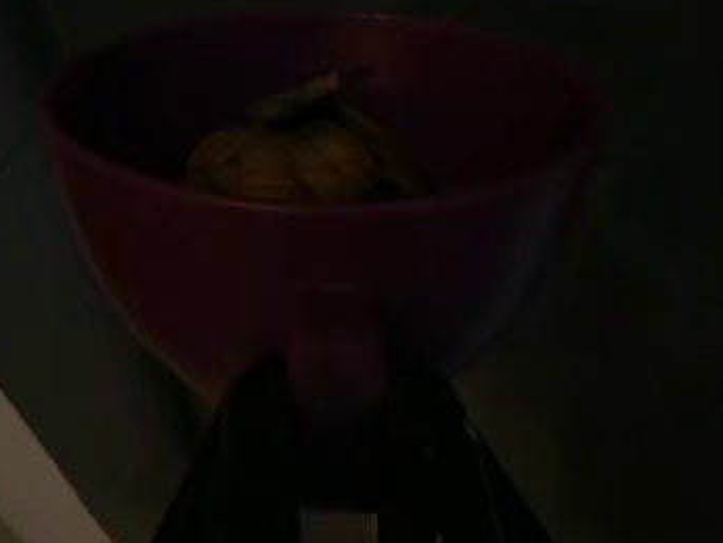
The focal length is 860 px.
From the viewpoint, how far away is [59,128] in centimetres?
10.7

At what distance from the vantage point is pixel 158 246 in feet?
0.32

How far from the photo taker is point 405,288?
0.316ft

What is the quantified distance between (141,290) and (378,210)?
0.111ft

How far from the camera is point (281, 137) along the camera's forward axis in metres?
0.14

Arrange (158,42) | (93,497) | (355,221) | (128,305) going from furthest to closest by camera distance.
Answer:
(93,497), (158,42), (128,305), (355,221)

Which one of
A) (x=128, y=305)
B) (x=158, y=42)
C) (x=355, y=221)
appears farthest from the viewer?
(x=158, y=42)

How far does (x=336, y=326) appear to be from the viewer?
0.09m

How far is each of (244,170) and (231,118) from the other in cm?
3.5

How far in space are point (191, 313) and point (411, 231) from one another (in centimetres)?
2.9

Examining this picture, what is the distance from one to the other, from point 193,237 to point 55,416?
458 mm

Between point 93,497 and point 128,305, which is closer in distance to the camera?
point 128,305

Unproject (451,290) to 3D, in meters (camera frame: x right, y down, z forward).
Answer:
(0.010, 0.002, 0.099)

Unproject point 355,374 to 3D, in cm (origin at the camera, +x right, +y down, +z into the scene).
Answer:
(-0.1, 1.1, 8.9)

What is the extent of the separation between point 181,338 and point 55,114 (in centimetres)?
3.7

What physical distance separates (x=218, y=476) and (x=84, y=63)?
8.4cm

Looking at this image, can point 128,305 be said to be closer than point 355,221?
No

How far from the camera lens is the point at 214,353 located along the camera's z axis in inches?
4.16

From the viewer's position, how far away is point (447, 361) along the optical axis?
0.11 m

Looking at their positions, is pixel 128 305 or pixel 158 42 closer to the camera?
pixel 128 305

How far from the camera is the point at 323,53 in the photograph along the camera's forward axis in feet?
0.53

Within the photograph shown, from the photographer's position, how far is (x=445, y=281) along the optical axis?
98 millimetres

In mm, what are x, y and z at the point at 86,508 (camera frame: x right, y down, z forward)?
(-193, 166, 584)
